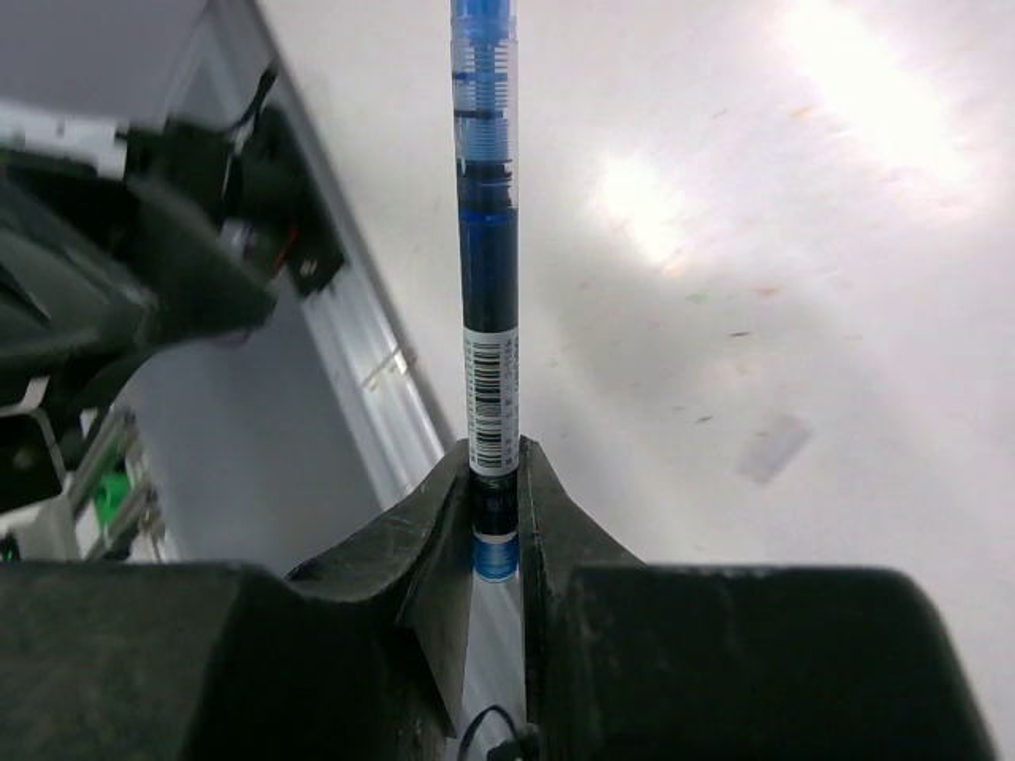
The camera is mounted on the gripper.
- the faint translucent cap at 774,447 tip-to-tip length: 4.2 centimeters
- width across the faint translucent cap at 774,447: 2.1 centimeters
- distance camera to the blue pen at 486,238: 9.4 centimeters
